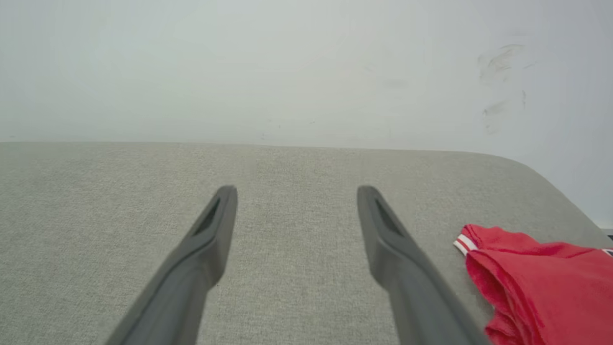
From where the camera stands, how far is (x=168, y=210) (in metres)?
0.343

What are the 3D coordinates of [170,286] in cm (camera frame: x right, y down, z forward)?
(-3.1, 2.6, 6.8)

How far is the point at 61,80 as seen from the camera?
647 millimetres

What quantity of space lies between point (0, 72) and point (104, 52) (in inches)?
10.94

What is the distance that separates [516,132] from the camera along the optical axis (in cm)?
65.8

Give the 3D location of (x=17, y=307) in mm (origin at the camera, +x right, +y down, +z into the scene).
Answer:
(-242, 113, 237)

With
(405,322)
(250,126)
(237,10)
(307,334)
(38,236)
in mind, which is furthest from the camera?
(250,126)

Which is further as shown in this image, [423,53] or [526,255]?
[423,53]

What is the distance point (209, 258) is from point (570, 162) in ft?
2.816

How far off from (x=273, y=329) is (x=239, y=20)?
0.542 meters

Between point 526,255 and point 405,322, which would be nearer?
point 405,322

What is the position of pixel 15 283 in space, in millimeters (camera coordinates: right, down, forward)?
(-262, 99, 255)

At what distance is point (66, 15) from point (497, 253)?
807 millimetres

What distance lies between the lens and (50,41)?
0.606 metres

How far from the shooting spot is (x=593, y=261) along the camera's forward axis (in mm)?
270

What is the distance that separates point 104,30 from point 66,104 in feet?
0.690

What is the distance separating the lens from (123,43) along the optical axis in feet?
1.973

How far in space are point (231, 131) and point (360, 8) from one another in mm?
357

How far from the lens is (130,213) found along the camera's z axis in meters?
0.336

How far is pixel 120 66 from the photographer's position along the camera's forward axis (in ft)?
2.051

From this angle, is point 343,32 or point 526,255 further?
point 343,32

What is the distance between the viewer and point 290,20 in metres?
0.571

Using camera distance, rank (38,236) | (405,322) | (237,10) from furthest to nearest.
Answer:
1. (237,10)
2. (38,236)
3. (405,322)
